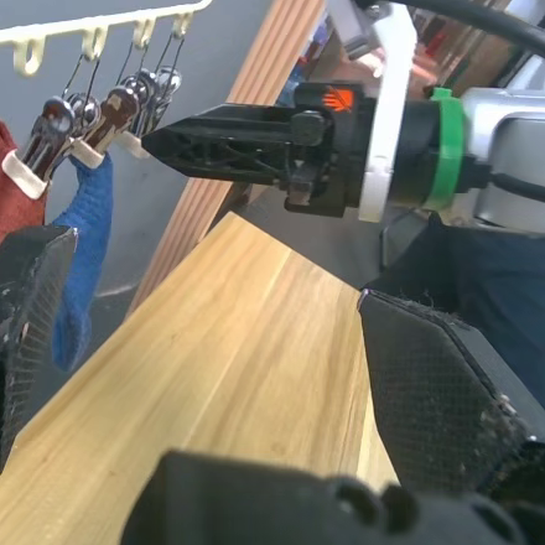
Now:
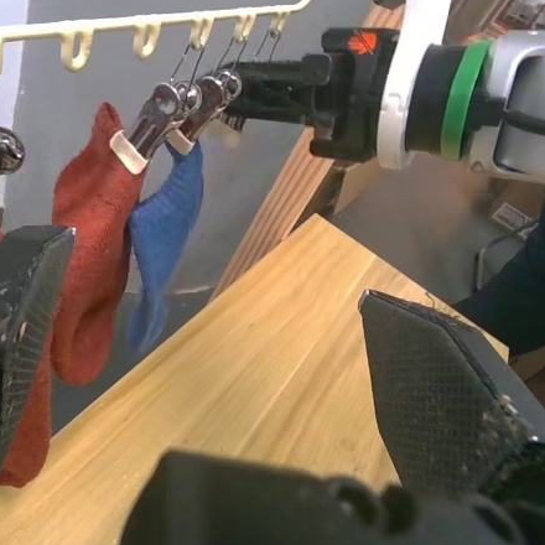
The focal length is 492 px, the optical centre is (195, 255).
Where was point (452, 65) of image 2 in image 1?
moved
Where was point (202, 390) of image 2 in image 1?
[127, 413]
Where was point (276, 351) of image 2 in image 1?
[201, 360]
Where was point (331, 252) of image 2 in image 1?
[248, 249]
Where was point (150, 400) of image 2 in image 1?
[71, 432]
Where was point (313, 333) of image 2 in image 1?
[237, 337]
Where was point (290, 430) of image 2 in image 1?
[221, 443]
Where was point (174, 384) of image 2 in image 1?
[96, 411]
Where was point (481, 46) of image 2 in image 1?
moved
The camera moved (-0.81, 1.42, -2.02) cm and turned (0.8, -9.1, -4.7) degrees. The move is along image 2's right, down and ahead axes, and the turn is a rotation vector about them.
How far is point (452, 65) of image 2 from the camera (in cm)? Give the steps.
In image 1: it moved, so can't triangulate
Estimated depth ≈ 20.7 cm
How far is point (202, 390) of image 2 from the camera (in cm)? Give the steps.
In image 1: (127, 413)
Lens distortion: small
Without the rotation = (127, 413) rotated by (-0.8, 9.1, 4.7) degrees = (192, 416)
Disparity in y = 416 − 390 = 26 px
Pixels from centre = 416 − 255 = 161 px
Depth = (focal length × move down − pixels from centre × move ahead) ÷ disparity = (492 × 1.42 − 161 × (-2.02)) ÷ 26 = (698.64 − (-325.22)) ÷ 26 = 1023.86 ÷ 26 = 39.4 cm
